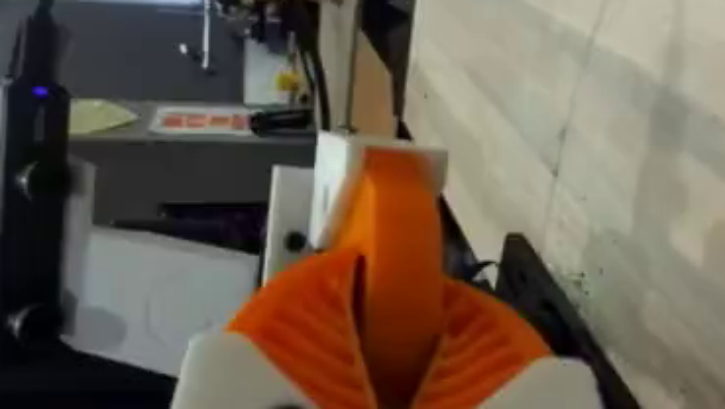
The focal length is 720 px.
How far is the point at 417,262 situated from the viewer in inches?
7.14

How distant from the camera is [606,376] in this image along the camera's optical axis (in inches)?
15.19

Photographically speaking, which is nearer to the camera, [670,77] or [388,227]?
[388,227]

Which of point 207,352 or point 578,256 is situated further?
point 578,256

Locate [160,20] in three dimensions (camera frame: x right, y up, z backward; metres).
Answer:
(-2.269, 2.058, -8.196)

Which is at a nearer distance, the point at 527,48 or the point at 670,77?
the point at 670,77

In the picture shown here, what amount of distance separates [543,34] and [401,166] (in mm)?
338

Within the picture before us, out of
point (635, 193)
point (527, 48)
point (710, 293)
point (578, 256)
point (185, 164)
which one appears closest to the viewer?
point (710, 293)

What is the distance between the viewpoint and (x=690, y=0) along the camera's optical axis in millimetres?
332

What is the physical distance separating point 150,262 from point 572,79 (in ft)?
0.927

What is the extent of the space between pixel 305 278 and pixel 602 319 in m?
0.276

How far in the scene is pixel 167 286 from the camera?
311 millimetres

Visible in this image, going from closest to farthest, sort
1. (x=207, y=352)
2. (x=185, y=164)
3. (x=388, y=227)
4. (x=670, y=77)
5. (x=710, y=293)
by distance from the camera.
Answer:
(x=207, y=352) < (x=388, y=227) < (x=710, y=293) < (x=670, y=77) < (x=185, y=164)

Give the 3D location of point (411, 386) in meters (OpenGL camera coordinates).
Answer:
(0.012, -0.044, -0.173)

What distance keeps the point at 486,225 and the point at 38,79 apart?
38.6 cm

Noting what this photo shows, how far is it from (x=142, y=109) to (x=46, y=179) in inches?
139.69

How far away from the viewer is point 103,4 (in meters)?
8.363

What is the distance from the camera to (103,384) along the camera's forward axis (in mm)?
3417

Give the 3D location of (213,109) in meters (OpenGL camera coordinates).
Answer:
(-0.769, 0.490, -3.742)

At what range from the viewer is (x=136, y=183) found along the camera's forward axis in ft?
11.298

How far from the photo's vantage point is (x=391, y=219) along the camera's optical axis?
0.613ft

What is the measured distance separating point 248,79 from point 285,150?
4.092 metres

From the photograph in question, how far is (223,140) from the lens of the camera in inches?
133.48
